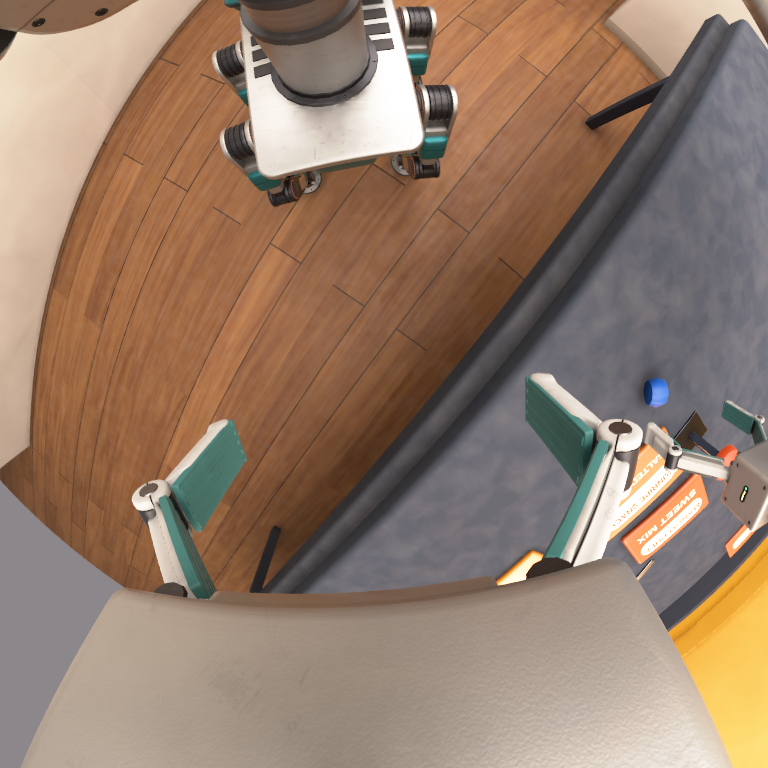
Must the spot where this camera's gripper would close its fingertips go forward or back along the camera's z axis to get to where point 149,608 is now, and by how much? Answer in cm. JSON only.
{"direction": "back", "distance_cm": 12.5}

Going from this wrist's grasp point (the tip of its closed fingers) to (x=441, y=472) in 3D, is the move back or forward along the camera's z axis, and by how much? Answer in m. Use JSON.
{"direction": "forward", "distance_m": 0.323}

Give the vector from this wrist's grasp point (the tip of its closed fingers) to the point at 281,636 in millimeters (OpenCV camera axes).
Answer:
(-12, 19, -129)

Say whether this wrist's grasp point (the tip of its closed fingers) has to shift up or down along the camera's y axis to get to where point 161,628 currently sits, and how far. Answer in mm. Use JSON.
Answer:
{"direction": "down", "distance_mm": 23}

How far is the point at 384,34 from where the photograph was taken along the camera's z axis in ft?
1.447

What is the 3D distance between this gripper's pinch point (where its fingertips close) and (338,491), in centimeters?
136.8

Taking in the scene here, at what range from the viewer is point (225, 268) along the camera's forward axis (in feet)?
3.713

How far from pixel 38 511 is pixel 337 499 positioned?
2383mm

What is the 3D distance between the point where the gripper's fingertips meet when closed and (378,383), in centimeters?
111.1

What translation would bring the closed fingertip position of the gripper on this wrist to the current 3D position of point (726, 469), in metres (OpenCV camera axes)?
(0.351, 0.069, 0.071)

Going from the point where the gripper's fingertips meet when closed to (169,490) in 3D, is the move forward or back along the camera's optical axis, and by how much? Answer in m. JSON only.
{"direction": "back", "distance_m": 0.054}

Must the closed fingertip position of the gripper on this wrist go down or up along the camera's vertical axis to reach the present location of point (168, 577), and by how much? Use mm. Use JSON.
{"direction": "down", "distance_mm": 39}

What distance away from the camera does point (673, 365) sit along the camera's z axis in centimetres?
43.3

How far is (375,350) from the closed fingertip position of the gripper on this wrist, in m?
1.075

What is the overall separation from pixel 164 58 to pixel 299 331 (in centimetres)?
129.0

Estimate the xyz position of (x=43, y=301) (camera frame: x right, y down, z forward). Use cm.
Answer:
(-158.8, -38.5, 112.0)

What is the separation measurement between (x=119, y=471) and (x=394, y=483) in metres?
1.657

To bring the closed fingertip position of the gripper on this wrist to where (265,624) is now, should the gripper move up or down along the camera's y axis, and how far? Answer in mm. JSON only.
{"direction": "down", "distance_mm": 19}

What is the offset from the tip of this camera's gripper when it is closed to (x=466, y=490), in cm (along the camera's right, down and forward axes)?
(12.4, 13.9, 33.5)

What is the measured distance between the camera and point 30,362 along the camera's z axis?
1.205 meters
